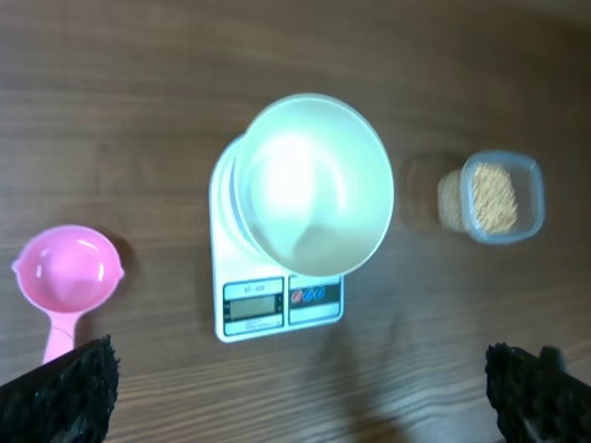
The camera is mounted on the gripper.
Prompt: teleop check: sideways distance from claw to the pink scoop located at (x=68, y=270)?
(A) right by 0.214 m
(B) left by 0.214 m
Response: B

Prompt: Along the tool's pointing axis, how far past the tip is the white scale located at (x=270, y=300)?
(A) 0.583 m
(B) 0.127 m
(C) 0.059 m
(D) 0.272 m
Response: D

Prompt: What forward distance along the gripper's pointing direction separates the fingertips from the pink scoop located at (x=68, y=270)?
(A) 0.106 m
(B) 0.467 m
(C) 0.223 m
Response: C

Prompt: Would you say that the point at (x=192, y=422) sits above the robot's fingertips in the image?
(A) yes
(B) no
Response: B

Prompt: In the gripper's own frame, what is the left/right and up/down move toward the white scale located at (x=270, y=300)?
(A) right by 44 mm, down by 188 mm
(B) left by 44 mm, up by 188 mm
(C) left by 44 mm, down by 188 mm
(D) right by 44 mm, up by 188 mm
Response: C

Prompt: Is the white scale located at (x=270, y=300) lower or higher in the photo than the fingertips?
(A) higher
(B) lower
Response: A

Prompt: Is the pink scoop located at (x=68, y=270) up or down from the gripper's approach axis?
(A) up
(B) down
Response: B

